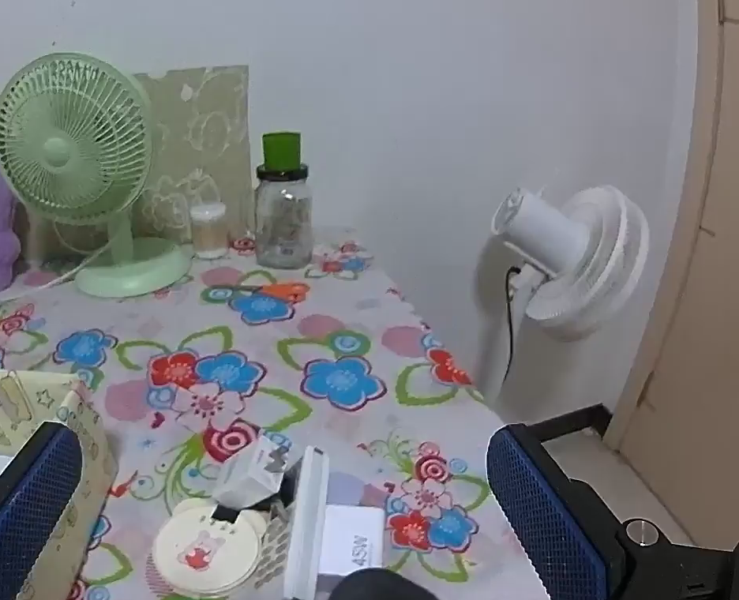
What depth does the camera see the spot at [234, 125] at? 0.70m.
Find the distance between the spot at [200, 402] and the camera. 0.42m.
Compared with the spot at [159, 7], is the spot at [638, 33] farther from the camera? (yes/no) Yes.
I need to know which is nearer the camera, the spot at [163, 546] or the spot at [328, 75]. The spot at [163, 546].
